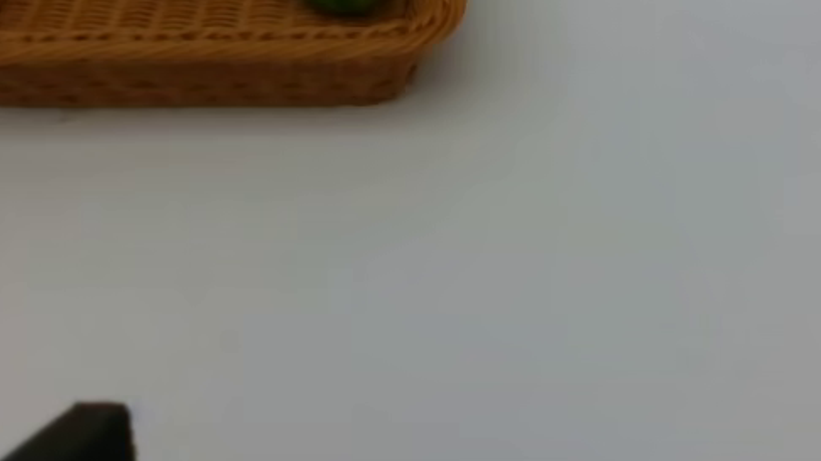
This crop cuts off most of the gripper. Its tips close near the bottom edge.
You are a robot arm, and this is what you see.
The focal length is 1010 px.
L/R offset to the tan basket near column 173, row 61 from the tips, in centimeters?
13.9 left
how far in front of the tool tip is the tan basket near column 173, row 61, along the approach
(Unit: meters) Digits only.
0.377
